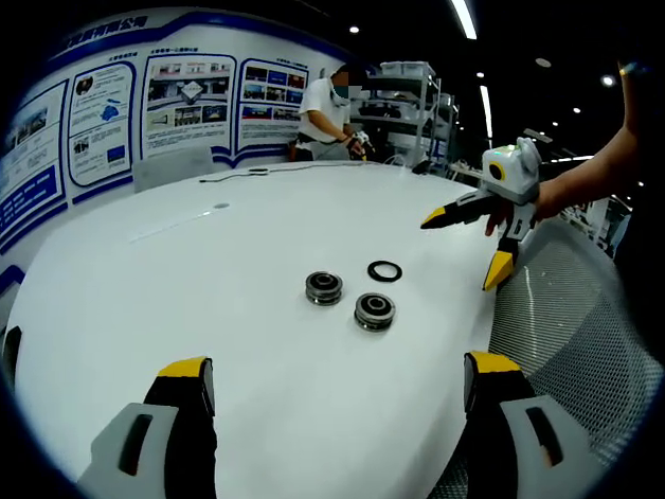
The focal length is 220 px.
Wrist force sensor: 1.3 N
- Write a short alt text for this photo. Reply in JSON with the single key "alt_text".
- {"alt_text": "A wide-angle view from a gripper over a white table with small round metal parts and a black ring, with another hand-held gripper at the right."}
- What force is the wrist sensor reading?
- 1.3 N
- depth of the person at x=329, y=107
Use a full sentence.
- The camera is separated from the person at x=329, y=107 by 1404 mm.
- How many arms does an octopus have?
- An octopus has eight arms.
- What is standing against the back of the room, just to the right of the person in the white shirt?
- It is a shelving rack with things stored on it.
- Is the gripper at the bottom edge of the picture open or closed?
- The gripper is open, with its two fingers spread wide apart.
